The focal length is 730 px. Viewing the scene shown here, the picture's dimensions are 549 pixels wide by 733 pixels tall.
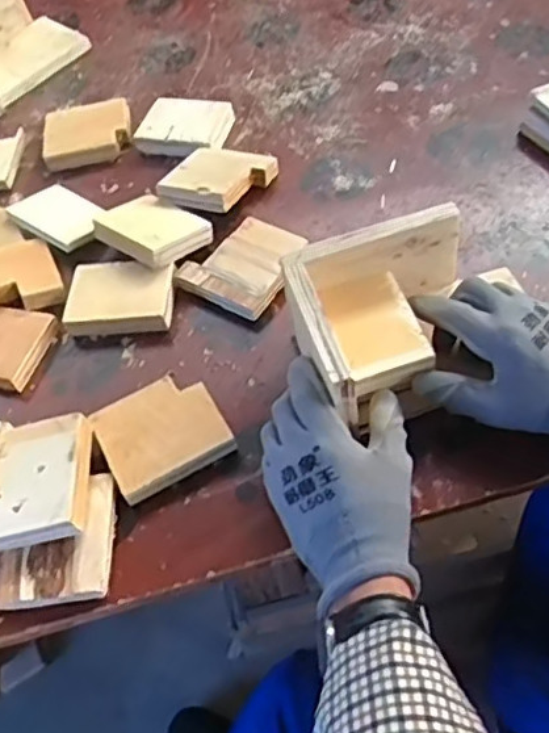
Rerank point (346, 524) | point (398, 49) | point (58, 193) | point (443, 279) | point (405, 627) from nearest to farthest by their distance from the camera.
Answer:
1. point (405, 627)
2. point (346, 524)
3. point (443, 279)
4. point (58, 193)
5. point (398, 49)

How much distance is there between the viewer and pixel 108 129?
0.789 meters

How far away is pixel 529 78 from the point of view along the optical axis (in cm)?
77.3

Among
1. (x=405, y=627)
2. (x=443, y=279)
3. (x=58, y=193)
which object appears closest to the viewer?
(x=405, y=627)

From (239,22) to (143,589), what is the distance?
2.252ft

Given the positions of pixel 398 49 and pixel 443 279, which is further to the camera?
pixel 398 49

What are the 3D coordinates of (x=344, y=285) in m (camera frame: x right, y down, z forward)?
(0.054, -0.062, 0.560)

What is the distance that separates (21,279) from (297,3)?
49.6 cm

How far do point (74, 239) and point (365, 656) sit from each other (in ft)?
1.545

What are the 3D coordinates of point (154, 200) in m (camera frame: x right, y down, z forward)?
(-0.114, -0.159, 0.709)

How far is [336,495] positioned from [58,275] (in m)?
0.356

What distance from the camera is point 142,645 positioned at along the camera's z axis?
1130mm

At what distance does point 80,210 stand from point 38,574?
1.186 ft

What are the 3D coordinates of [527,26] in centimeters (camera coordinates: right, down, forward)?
(29.5, -39.6, 84.1)

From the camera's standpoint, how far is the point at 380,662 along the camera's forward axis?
0.376 meters

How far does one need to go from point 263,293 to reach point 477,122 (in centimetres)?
30.4

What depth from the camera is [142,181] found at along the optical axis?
29.83 inches

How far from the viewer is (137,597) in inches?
19.97

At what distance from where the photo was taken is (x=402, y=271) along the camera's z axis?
1.897ft

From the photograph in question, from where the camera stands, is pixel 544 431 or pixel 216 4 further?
pixel 216 4

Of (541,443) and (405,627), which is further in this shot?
(541,443)

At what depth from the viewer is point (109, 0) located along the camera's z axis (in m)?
0.975

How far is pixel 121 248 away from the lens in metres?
0.674
